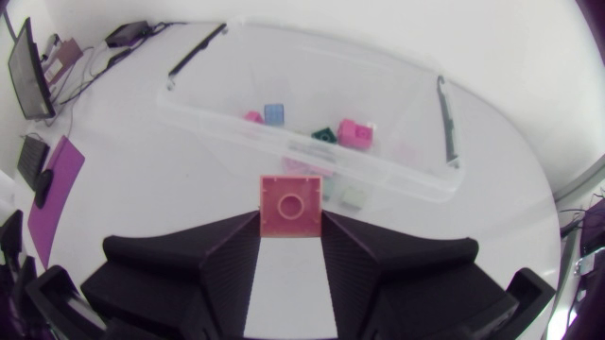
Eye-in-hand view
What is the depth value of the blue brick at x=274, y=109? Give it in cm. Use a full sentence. The image puts the blue brick at x=274, y=109 at a depth of 34 cm.
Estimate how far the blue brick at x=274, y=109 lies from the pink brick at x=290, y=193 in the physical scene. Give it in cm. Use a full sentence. A string stretched from the pink brick at x=290, y=193 to the blue brick at x=274, y=109 would measure 26 cm.
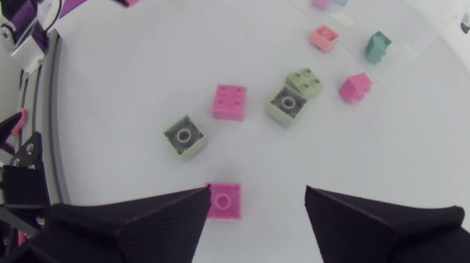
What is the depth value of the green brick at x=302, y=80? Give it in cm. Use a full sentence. The image puts the green brick at x=302, y=80 at a depth of 23 cm.
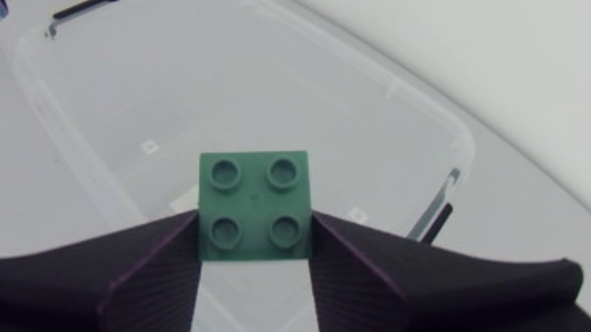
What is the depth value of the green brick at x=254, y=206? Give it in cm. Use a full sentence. The image puts the green brick at x=254, y=206 at a depth of 10 cm.
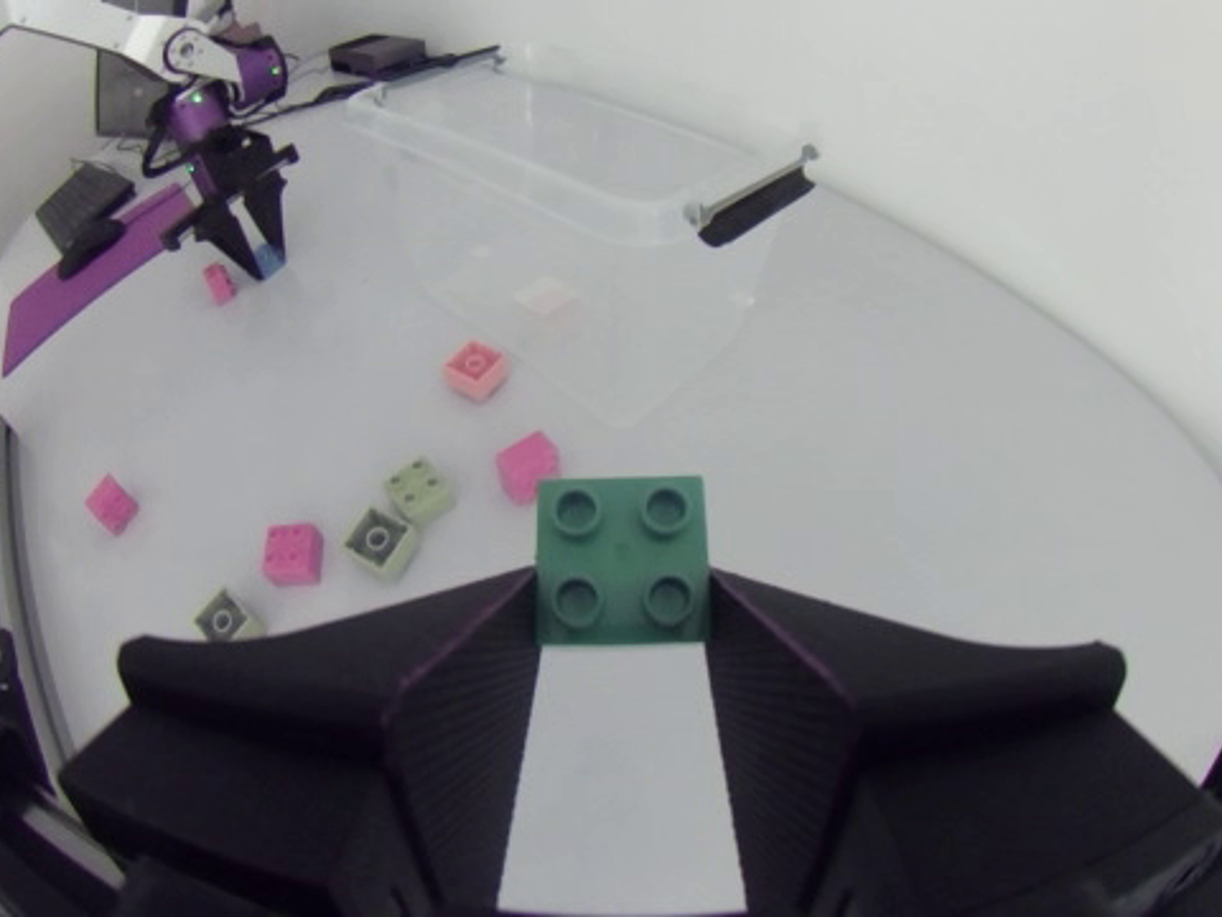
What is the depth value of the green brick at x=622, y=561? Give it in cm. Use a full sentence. The image puts the green brick at x=622, y=561 at a depth of 10 cm.
